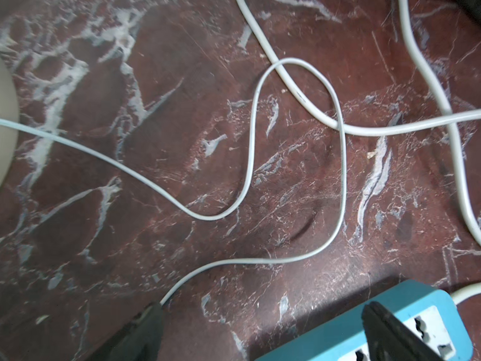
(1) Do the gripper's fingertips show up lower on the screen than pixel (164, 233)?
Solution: Yes.
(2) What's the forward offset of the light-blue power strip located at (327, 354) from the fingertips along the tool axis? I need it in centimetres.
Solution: About 2.2 centimetres.
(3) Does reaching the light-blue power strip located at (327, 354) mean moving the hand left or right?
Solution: Hmm, right.
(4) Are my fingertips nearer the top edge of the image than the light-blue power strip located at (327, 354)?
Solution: Yes.
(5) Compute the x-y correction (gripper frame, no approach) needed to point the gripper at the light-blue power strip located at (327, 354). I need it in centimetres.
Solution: It's 4.5 centimetres right and 7.4 centimetres down.
